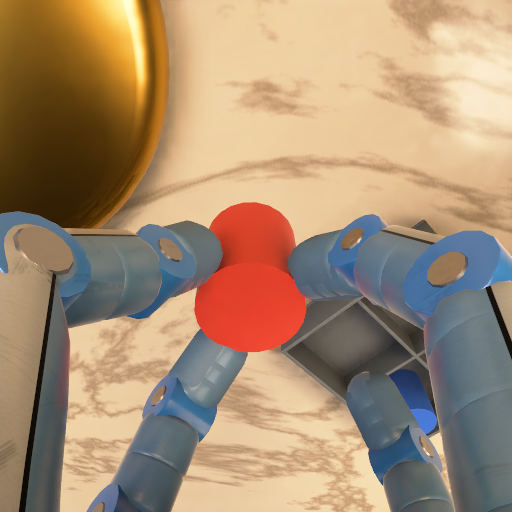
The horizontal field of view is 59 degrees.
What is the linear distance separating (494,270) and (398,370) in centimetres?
31.8

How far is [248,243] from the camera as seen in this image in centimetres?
13.0

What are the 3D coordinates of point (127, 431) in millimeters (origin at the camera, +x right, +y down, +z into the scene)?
(-117, 159, 408)

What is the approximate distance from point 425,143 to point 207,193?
13.9 cm

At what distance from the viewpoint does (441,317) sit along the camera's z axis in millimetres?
68

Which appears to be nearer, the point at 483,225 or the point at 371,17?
the point at 371,17

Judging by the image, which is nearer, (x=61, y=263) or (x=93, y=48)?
(x=61, y=263)

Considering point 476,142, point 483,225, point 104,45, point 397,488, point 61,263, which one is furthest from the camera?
point 483,225

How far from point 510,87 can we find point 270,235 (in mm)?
207

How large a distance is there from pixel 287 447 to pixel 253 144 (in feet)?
0.936

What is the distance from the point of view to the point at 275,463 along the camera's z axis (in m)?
0.428

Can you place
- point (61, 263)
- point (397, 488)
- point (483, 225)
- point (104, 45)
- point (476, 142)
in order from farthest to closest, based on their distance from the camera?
point (483, 225) > point (476, 142) > point (104, 45) > point (397, 488) > point (61, 263)

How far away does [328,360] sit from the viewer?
358mm

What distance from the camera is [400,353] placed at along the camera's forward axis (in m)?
0.338

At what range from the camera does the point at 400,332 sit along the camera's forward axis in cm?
33.0

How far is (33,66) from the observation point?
0.230 meters

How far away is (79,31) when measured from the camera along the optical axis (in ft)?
0.727

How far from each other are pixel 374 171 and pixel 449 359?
23.6 centimetres

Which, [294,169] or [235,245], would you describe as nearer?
[235,245]

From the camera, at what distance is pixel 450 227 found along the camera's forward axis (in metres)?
0.302

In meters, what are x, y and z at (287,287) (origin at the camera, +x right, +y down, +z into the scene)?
(0.009, 0.009, 0.124)

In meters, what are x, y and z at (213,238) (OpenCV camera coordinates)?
(-0.012, -0.005, 0.122)

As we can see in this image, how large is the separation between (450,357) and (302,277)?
60mm
